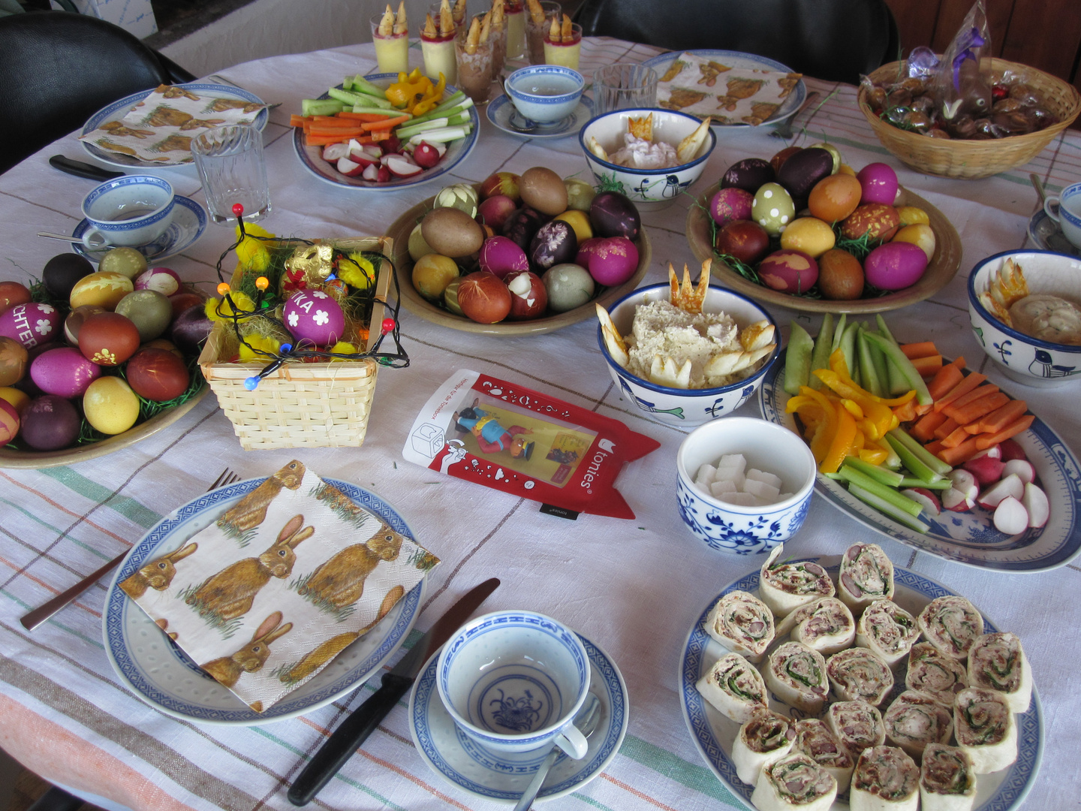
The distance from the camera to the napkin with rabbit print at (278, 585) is 69 cm.
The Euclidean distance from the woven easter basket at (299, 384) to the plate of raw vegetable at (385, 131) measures 55 cm.
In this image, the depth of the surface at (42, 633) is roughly 68 cm.
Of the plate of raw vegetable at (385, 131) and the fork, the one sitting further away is the plate of raw vegetable.
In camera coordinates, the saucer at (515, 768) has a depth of 59 cm.
